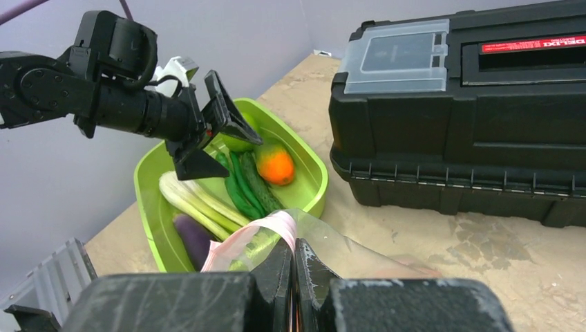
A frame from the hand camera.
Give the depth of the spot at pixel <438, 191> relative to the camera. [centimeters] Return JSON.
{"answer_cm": 37.8}
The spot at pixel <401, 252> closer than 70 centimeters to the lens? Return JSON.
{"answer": true}
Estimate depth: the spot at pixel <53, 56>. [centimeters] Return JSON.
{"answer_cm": 47.9}
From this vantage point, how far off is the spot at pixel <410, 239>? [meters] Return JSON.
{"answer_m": 0.419}
